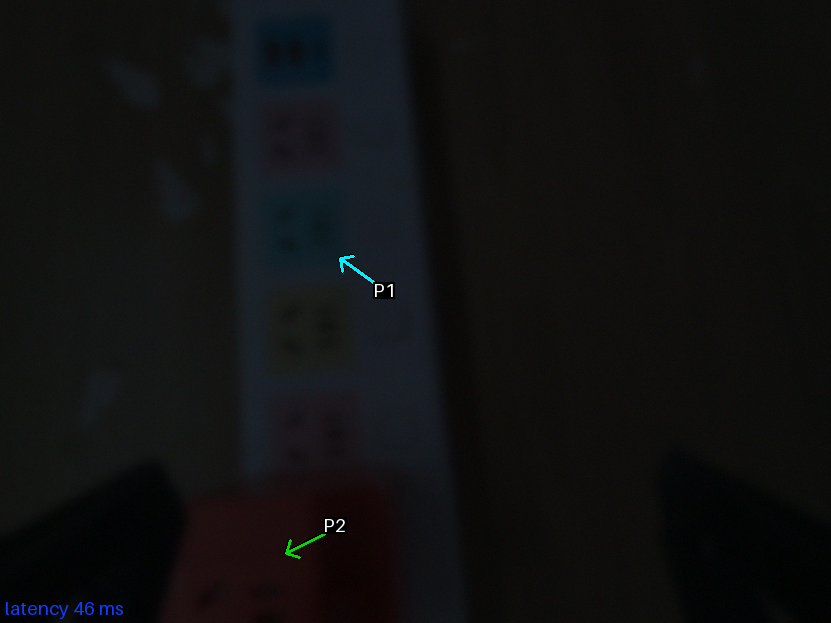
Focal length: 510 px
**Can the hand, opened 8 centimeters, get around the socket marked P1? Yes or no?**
Yes.

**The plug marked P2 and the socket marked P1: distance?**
Approximately 11.4 centimeters.

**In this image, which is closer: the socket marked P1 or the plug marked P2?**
Closer: the plug

